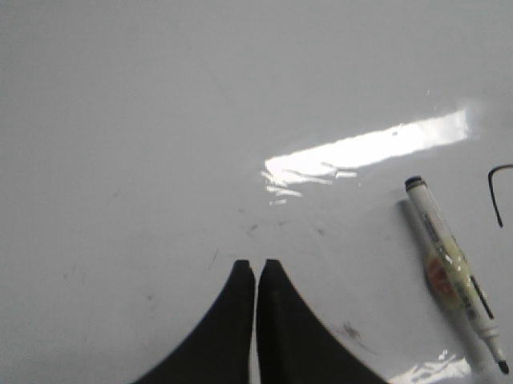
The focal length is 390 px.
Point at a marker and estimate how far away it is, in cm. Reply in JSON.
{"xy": [451, 278], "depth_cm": 26.0}
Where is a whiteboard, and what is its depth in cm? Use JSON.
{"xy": [184, 139], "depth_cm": 34.2}
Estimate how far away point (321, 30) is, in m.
0.395
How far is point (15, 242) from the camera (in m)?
0.305
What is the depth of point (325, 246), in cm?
29.0
